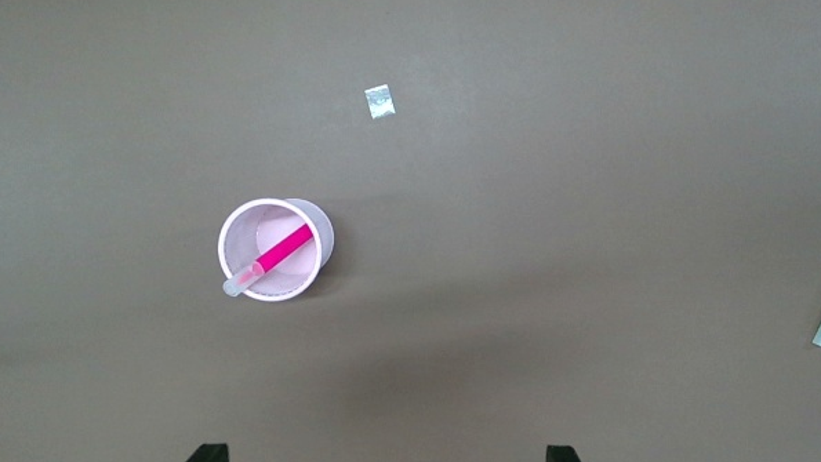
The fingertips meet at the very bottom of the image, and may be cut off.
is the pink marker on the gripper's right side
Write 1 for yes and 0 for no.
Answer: 0
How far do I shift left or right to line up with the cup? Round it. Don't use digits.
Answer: five inches left
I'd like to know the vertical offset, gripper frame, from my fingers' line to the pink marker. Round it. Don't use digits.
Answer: two inches up
